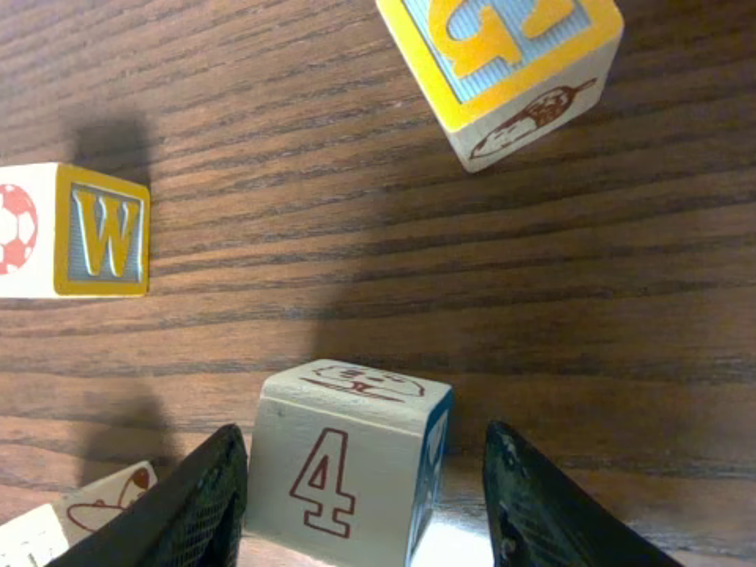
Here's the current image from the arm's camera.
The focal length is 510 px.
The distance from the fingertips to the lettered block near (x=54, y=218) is 0.082 m.
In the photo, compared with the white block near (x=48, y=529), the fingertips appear higher.
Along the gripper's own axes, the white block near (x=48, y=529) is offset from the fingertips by 0.065 m to the left, 0.021 m down and 0.003 m forward.
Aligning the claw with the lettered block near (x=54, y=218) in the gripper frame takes 0.065 m to the left and 0.038 m up.
